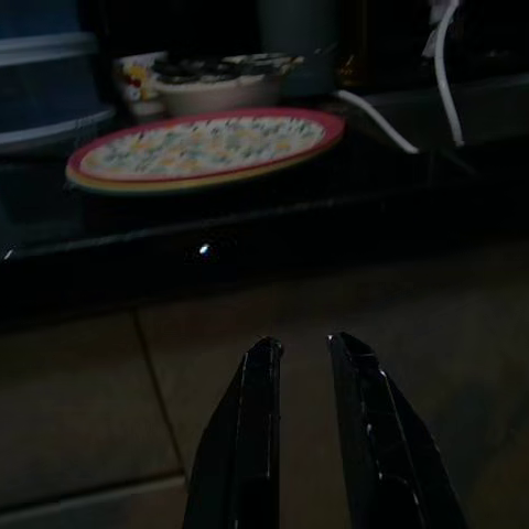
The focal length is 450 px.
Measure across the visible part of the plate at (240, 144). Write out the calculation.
Physical size ≈ 19.8 cm
Edge pixels: (66, 170), (343, 130)
Size in pixels = sqrt((343 - 66)^2 + (170 - 130)^2) = 280 px
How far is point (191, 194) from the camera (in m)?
0.293
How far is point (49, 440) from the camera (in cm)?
32.9
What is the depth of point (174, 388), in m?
0.329
